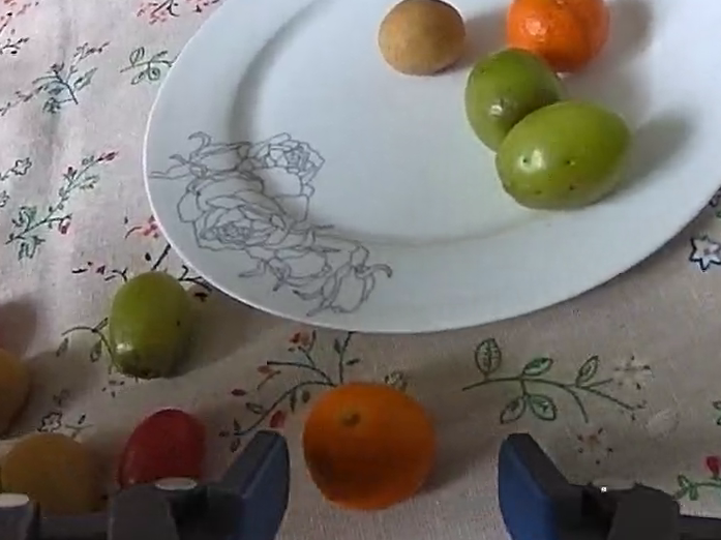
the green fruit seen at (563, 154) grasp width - 1.3 in
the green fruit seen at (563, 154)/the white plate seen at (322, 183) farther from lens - The white plate
